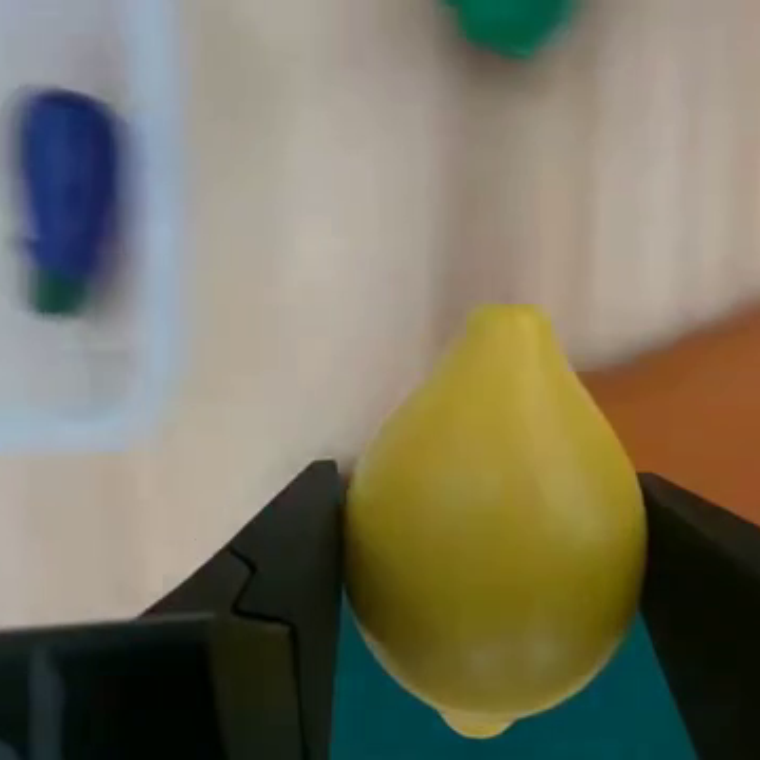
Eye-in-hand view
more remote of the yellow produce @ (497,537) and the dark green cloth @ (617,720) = dark green cloth
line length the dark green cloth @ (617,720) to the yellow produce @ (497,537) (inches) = 8
